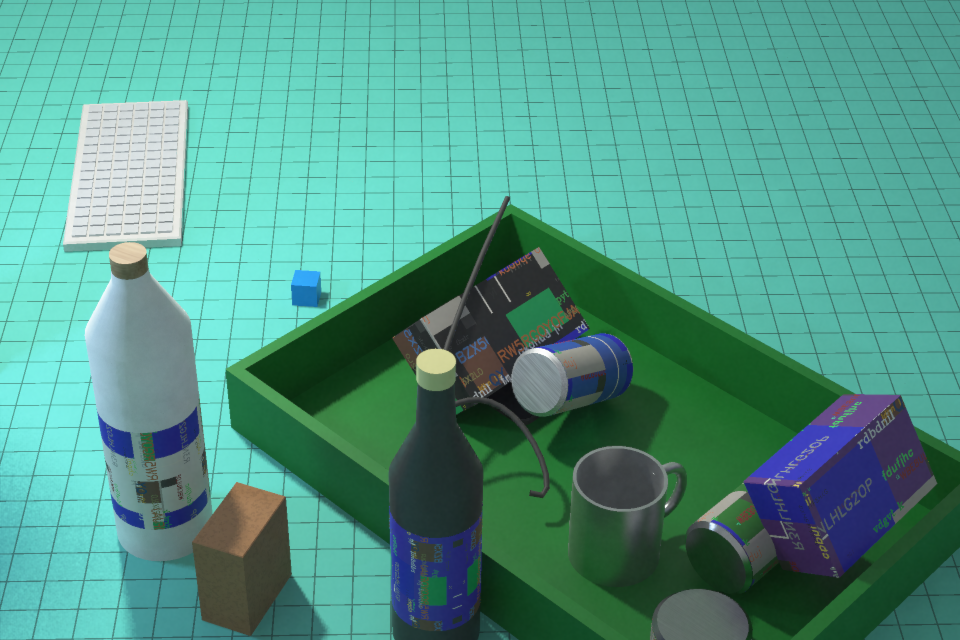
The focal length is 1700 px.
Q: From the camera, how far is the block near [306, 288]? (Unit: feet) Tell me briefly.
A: Maybe 6.0 feet.
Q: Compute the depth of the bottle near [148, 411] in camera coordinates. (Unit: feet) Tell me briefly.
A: Looks like 4.7 feet.
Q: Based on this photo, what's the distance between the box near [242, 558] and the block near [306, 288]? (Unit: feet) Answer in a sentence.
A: I get 1.5 feet.
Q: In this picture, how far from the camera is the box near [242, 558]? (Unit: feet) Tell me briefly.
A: 4.6 feet.
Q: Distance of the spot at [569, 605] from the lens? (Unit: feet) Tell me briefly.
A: 4.6 feet.
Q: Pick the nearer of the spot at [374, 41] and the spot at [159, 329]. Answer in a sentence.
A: The spot at [159, 329] is in front.
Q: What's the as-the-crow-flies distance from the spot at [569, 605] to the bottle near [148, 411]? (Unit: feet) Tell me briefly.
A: Looks like 1.3 feet.
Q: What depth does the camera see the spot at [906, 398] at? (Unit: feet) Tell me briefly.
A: Roughly 5.7 feet.
